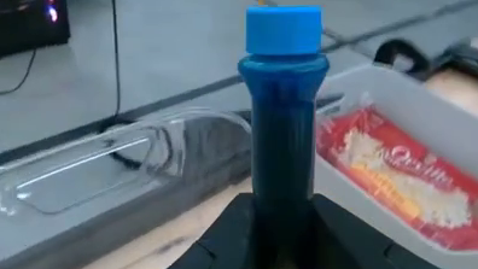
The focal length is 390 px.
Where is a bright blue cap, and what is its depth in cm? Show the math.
Pixel: (284, 31)
Edges: (246, 30), (321, 30)
Size in the image = 321 - 246 = 75 px
Physical size ≈ 1.6 cm
Distance from the camera = focal length * physical size / size in the image = 390 * 1.6 / 75 = 8.3 cm
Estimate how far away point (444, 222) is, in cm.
27.7
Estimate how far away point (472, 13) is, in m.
3.343
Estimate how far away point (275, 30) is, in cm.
8.1
